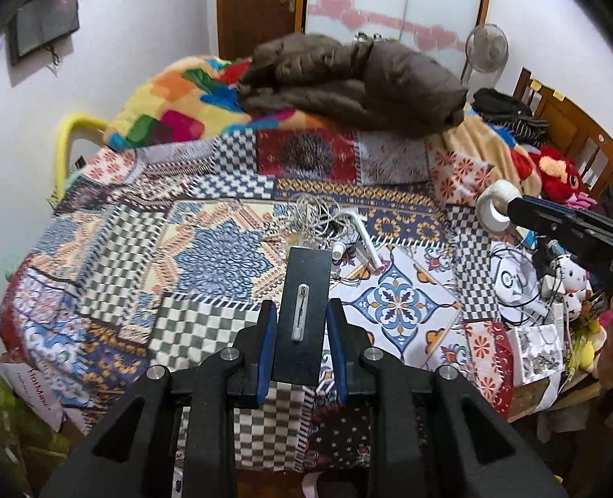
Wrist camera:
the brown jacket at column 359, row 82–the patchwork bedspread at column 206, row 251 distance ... 40.9 cm
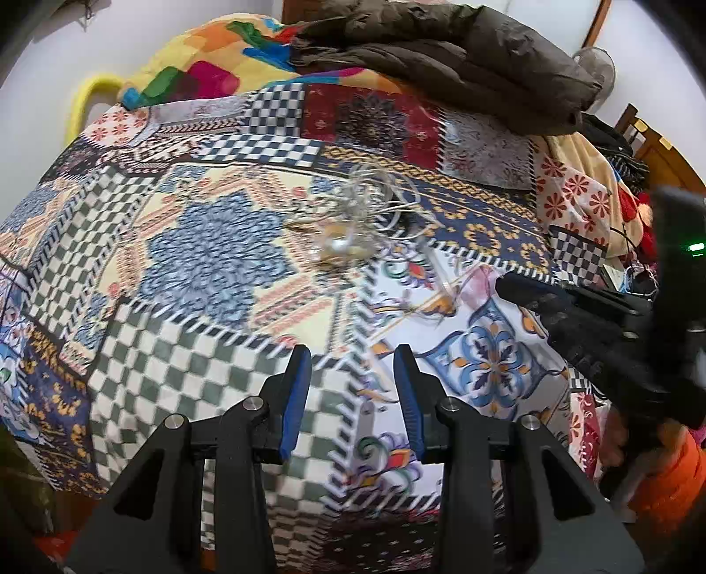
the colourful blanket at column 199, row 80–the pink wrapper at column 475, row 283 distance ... 58.1 cm
